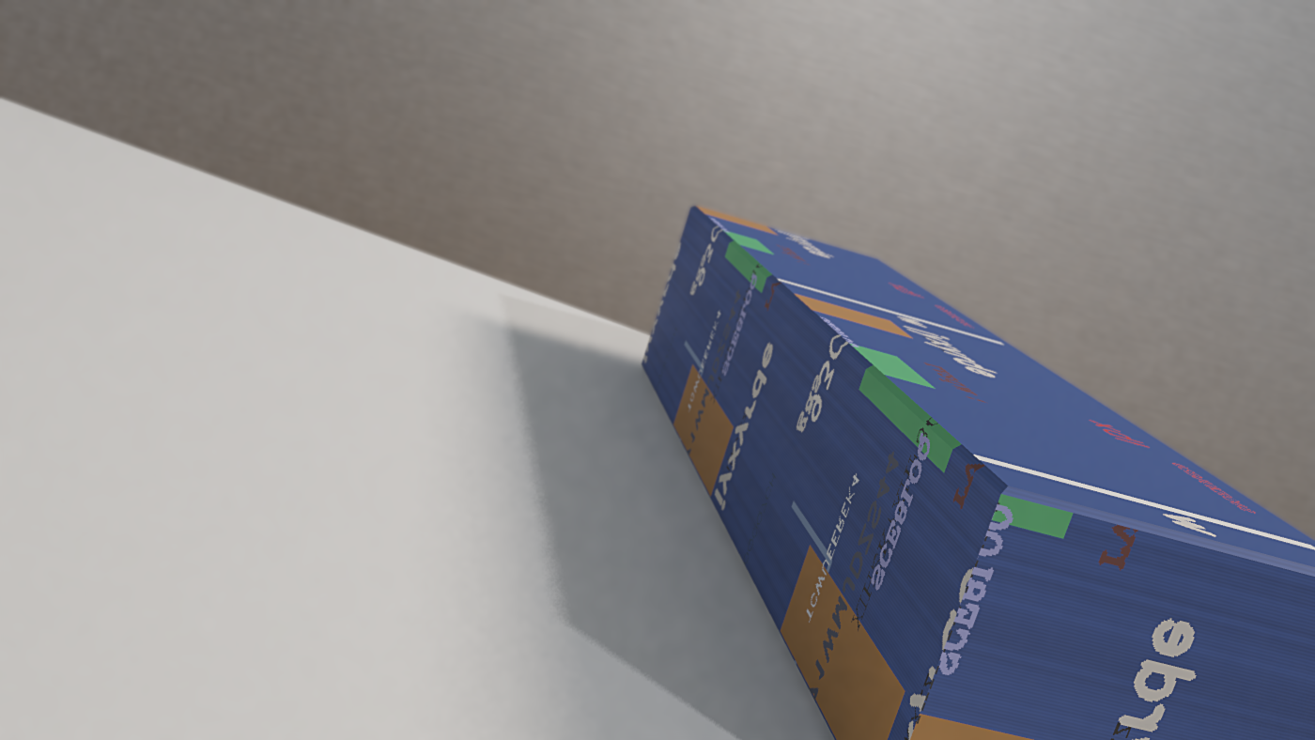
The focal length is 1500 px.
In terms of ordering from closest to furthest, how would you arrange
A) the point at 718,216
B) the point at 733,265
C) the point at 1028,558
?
1. the point at 1028,558
2. the point at 733,265
3. the point at 718,216

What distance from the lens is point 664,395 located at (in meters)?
0.312

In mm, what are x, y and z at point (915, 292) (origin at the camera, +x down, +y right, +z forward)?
(-15, 51, 300)

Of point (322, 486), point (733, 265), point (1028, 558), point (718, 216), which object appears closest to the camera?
point (1028, 558)

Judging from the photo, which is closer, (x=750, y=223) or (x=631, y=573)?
(x=631, y=573)

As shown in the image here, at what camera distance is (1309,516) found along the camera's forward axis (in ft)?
10.350

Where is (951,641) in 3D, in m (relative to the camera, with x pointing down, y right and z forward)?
(0.028, 0.030, 0.153)

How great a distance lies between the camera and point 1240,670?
15.9cm

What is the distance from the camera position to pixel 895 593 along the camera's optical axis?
16.9 cm

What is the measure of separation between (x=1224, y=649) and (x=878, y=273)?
164 mm

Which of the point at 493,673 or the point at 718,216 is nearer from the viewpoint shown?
the point at 493,673

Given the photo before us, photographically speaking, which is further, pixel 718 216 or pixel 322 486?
pixel 718 216

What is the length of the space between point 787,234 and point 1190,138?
2845 millimetres

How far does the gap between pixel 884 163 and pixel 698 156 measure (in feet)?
1.197

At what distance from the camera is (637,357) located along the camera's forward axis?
355 mm

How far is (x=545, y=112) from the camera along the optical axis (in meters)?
2.875

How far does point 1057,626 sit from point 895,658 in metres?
0.019

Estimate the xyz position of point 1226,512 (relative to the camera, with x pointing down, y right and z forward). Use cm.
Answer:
(1.6, 6.5, 17.3)

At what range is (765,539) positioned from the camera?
220 mm

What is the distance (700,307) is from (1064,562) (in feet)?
0.510

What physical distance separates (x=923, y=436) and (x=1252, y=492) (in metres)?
3.210

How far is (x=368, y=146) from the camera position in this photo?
287.0 centimetres

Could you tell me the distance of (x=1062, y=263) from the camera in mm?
3000
